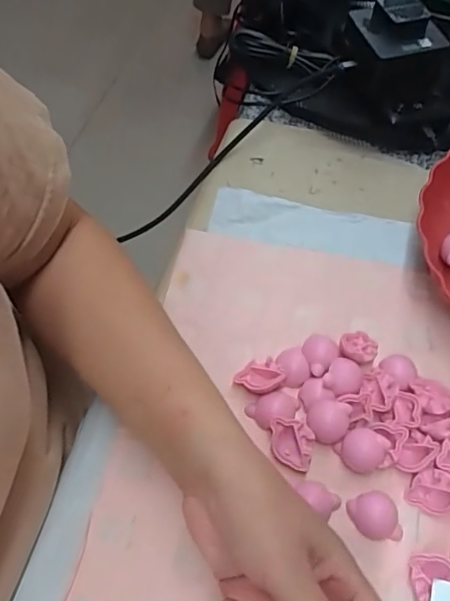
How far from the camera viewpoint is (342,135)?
1.581ft

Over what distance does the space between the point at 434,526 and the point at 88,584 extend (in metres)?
0.217

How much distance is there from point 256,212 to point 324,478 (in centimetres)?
22.6

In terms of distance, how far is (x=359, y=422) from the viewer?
13.55 inches

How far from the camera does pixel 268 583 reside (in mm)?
234

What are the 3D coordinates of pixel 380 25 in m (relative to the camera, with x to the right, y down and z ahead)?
(0.147, -0.259, 0.461)

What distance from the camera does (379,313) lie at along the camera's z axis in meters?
0.402

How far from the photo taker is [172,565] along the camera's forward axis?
31.3 centimetres

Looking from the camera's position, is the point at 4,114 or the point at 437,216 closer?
the point at 4,114

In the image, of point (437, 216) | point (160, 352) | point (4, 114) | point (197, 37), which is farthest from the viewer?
point (197, 37)

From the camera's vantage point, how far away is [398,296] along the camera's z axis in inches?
16.05

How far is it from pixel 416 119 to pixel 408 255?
15.3cm

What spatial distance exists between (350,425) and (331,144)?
281mm

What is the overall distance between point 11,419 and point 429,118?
45.3cm

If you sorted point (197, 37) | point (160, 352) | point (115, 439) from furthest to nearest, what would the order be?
1. point (197, 37)
2. point (115, 439)
3. point (160, 352)

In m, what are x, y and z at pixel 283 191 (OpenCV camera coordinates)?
(0.055, -0.101, 0.460)

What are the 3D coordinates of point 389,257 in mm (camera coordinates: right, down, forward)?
(146, -38, 432)

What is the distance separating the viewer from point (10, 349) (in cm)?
27.2

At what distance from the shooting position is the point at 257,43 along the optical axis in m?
0.522

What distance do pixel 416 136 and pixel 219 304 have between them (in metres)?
0.263

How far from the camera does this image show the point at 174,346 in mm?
318

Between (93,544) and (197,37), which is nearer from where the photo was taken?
(93,544)

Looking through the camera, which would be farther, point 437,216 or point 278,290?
point 437,216
